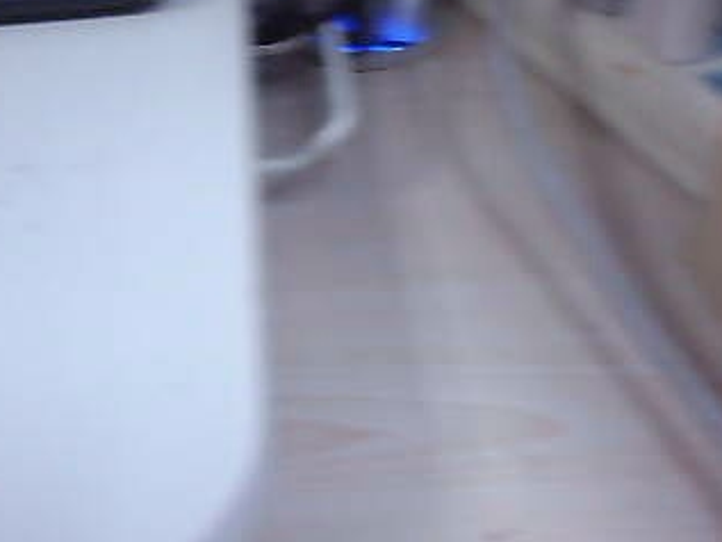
Please tell me the depth of the surface at 666,326 as seen from the camera.
a: 32.1cm
b: 61.4cm
c: 16.8cm

a

Tell me how far it is between the surface at 666,326 and the surface at 74,315.
a: 9.7cm
b: 5.2cm
c: 33.2cm
d: 17.9cm

d

Tell me if the surface at 288,7 is beyond 20cm from the camera.
a: Yes
b: No

a

Please identify which of the surface at 140,374 and the surface at 135,149 is nearest the camera.
a: the surface at 135,149
b: the surface at 140,374

b

